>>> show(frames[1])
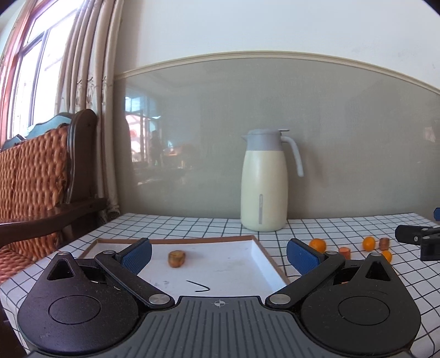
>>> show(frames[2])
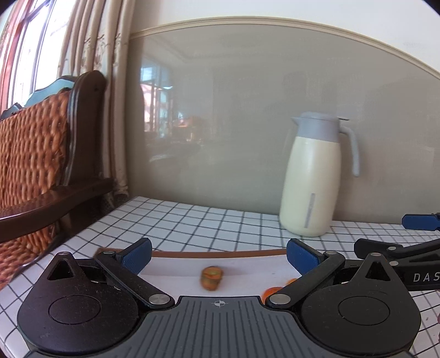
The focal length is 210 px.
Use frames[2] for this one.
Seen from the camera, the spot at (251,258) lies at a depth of 296 millimeters.
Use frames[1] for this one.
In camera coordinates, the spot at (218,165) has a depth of 676 millimeters.
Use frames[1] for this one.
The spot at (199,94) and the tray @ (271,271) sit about 589 millimeters from each other.
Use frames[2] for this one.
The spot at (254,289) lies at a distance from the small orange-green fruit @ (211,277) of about 65 millimeters.
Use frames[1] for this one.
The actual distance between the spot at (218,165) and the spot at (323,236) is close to 391 millimeters.
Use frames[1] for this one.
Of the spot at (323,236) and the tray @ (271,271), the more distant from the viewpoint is the spot at (323,236).
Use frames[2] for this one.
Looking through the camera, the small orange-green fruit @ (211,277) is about 268 millimeters away.
